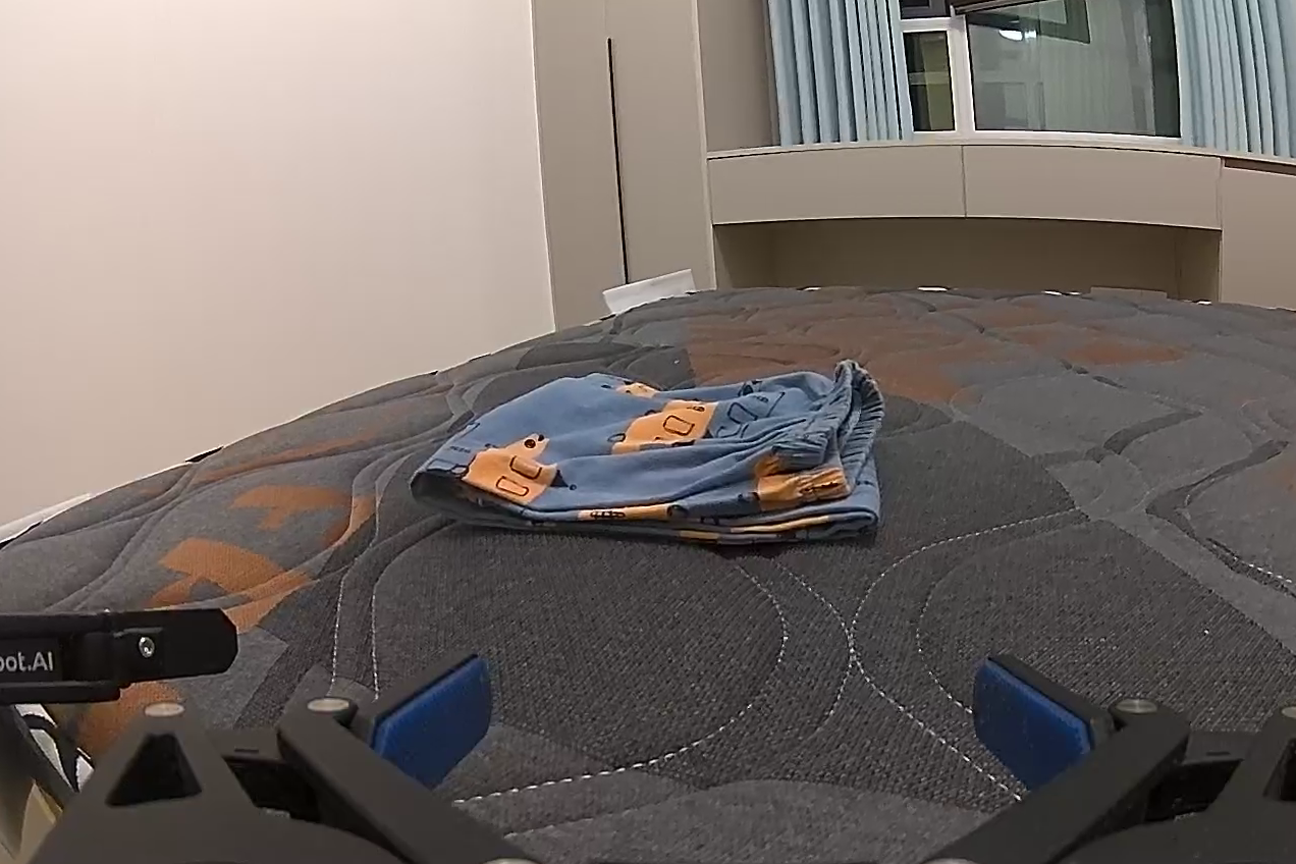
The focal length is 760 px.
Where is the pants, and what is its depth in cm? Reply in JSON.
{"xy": [663, 466], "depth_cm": 37.7}
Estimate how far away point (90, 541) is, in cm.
38.6
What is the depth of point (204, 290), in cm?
123.8
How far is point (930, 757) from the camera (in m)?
0.201
